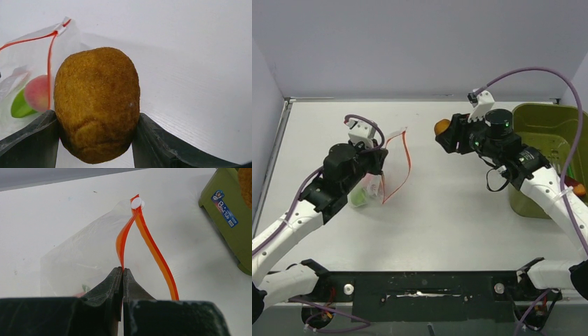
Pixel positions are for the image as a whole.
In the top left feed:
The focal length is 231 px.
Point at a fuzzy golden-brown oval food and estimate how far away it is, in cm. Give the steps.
Position in the image: (97, 103)
Edge pixels: (88, 50), (109, 160)
Size in pixels = sqrt((109 - 88)**2 + (160 - 50)**2) = 112 px
Physical size ~ 5.9 cm
Distance from the camera = focal length * physical size / size in pixels = 231 * 5.9 / 112 = 12.2 cm
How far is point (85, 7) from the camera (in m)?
0.556
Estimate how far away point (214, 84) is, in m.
0.397
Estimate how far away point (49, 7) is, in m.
0.601
